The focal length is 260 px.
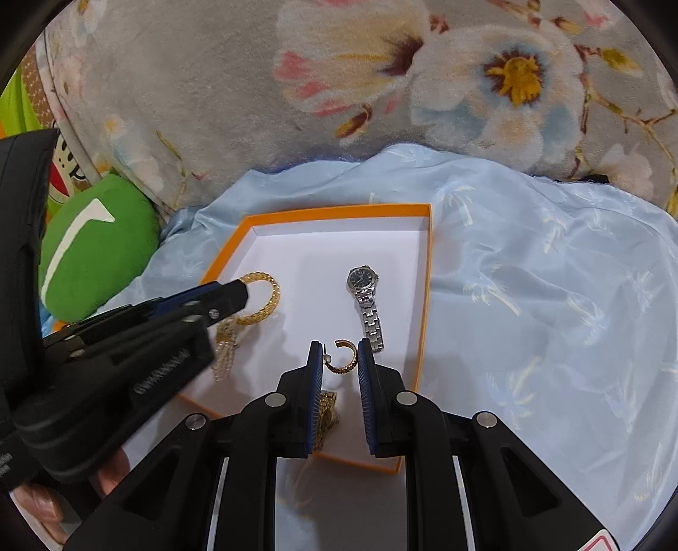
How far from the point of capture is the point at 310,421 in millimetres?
69

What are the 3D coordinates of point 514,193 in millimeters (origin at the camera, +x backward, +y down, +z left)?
(-200, -88, -165)

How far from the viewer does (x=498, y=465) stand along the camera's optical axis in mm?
44

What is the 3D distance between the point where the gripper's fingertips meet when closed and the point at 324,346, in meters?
0.059

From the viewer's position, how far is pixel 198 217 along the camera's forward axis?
0.375 meters

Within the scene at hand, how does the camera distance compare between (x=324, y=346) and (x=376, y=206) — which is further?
(x=376, y=206)

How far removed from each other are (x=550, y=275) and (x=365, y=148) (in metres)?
0.248

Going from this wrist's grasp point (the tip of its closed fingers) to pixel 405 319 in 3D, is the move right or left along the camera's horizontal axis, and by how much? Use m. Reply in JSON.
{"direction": "right", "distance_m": 0.046}

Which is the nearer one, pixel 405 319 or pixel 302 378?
pixel 302 378

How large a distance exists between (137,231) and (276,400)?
0.497 metres

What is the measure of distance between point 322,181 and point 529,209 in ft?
0.713

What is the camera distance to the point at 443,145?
26.3cm

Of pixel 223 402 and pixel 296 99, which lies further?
pixel 296 99

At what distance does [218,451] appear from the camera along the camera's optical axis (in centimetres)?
5.9

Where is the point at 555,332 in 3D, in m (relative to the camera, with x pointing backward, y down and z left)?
(-0.145, 0.035, -0.160)

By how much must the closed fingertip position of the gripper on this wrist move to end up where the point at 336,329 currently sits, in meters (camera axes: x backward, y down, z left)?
(-0.069, -0.003, 0.005)

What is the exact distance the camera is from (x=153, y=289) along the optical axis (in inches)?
11.71

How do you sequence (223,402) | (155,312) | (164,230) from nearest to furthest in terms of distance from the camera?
(155,312)
(223,402)
(164,230)

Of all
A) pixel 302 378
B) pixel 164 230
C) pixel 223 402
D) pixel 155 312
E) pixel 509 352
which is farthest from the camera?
pixel 164 230

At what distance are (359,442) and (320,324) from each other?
9.6 centimetres

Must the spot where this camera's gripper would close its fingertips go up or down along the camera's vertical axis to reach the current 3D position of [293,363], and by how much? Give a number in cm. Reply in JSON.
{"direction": "down", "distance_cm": 2.2}

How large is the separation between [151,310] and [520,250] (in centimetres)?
27.2

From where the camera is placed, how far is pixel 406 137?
0.269 meters

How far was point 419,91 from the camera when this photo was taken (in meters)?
0.214

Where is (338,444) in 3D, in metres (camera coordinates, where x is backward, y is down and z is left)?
(-0.142, 0.099, 0.002)

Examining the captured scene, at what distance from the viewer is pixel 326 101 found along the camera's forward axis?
9.60 inches

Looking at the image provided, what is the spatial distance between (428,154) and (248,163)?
0.249 m
